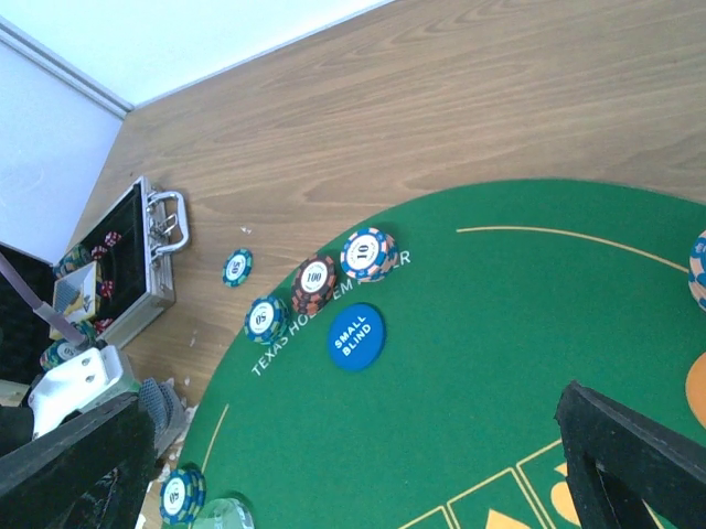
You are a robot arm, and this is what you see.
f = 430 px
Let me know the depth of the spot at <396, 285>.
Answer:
31.3 centimeters
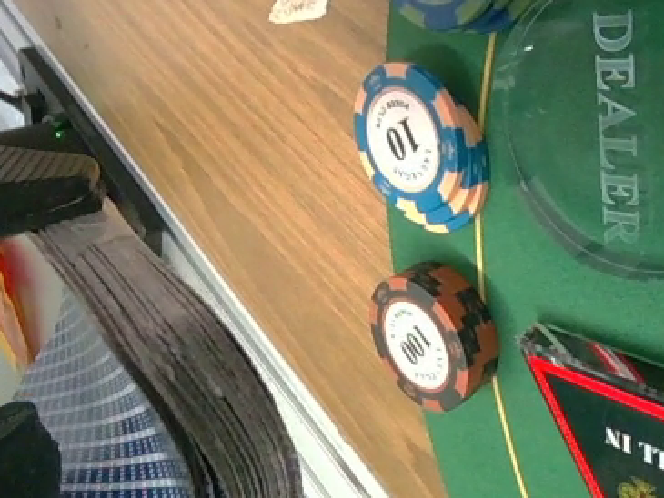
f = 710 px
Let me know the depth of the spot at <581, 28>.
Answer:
13.3 centimeters
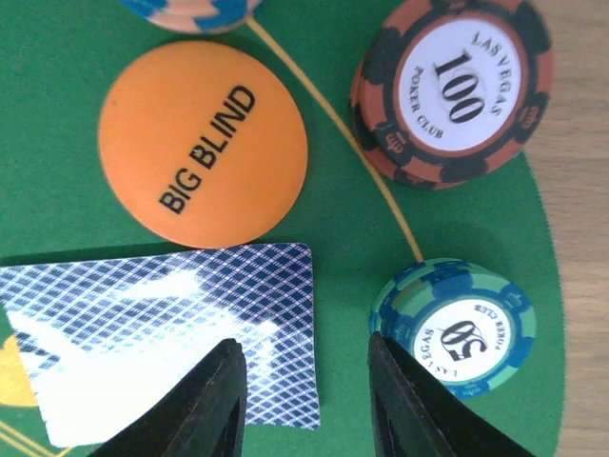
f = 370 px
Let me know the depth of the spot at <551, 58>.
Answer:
7.5 centimeters
